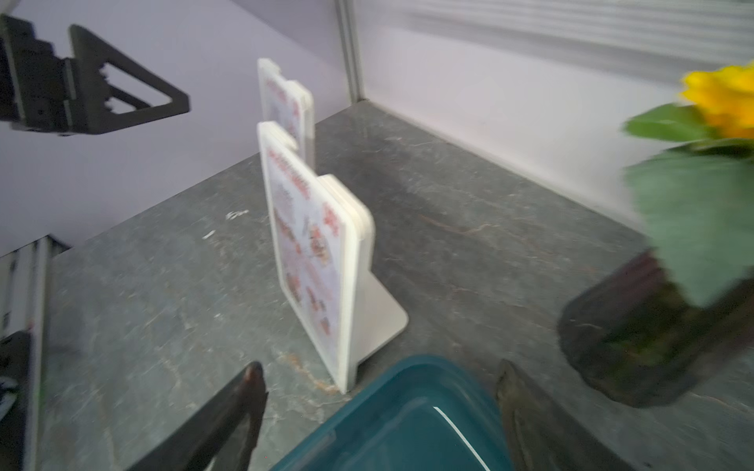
Along the tool axis, the otherwise bare white menu holder @ (352,318) sits beyond the tool tip by 9.2cm.
With respect to the fingers, the otherwise bare white menu holder @ (352,318) is located on the left.
